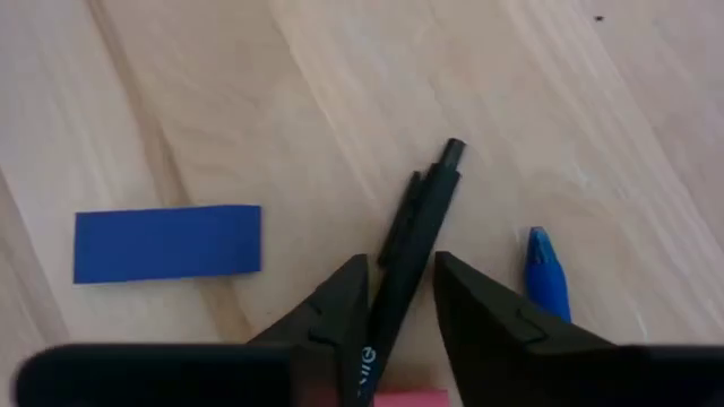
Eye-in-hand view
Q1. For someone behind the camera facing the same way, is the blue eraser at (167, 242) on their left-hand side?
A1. Yes

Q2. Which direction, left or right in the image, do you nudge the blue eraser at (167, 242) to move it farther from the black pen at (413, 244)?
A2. Left

